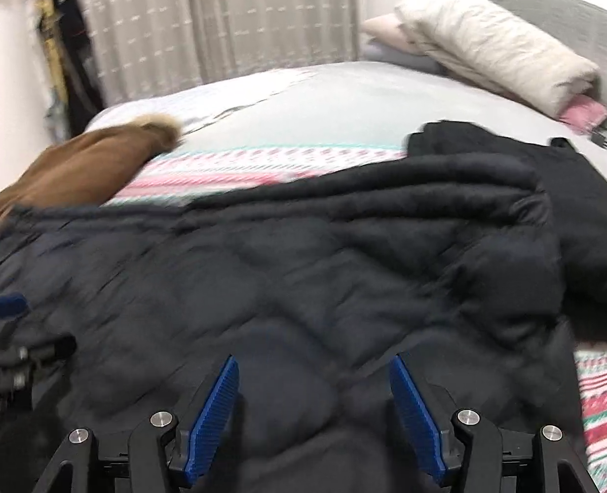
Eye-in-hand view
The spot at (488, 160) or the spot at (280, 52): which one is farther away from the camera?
the spot at (280, 52)
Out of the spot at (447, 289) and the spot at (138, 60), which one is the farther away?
the spot at (138, 60)
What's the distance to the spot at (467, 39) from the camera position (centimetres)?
~92.9cm
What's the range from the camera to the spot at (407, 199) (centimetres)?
~19.1cm
